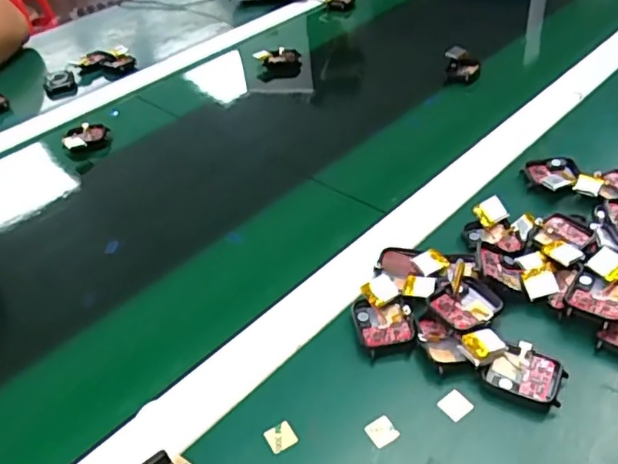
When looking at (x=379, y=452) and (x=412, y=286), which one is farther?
(x=412, y=286)

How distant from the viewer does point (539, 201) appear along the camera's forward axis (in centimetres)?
48.5

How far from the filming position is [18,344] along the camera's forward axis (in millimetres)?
942

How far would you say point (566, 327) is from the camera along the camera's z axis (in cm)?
37.7

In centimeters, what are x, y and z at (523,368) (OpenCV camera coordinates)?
(13.0, 8.3, 35.2)

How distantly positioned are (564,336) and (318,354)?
0.16m

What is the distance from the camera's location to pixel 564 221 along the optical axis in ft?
1.41

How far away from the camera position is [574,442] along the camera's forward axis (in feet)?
1.06

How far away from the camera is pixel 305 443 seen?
336 mm

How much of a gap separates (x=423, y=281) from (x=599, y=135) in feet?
0.92

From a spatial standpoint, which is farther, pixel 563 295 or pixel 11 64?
pixel 11 64

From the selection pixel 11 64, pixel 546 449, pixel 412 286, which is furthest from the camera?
pixel 11 64

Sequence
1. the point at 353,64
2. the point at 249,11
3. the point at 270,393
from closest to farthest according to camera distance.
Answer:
1. the point at 270,393
2. the point at 249,11
3. the point at 353,64

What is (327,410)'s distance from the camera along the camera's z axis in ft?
1.15

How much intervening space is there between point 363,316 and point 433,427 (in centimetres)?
8.7

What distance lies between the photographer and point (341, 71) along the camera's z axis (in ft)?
4.48

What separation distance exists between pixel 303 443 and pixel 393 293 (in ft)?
0.39

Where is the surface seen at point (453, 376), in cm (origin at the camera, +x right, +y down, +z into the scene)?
(8.9, 8.9, 35.6)

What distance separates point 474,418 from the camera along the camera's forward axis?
339 millimetres

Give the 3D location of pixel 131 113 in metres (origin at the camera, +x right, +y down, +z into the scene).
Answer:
(-0.211, -0.141, 0.686)

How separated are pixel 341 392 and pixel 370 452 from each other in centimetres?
4.4

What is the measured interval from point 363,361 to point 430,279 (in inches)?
3.00
